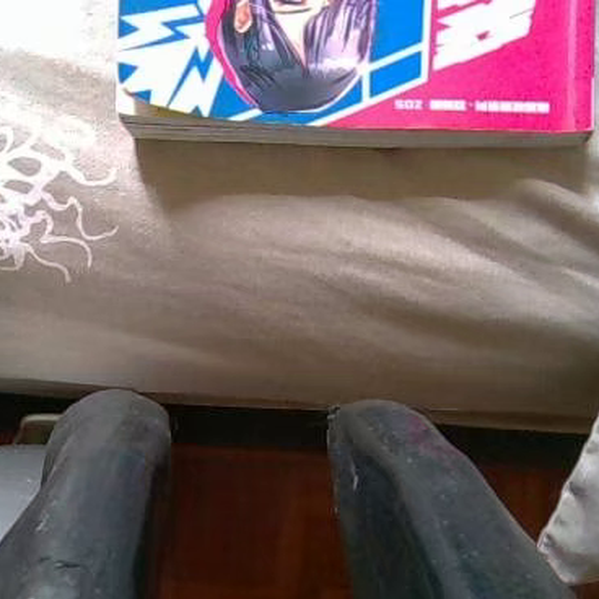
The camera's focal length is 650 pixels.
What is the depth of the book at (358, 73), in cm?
20.1
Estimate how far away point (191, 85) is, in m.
0.201
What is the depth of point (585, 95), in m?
0.198
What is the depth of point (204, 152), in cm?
20.7
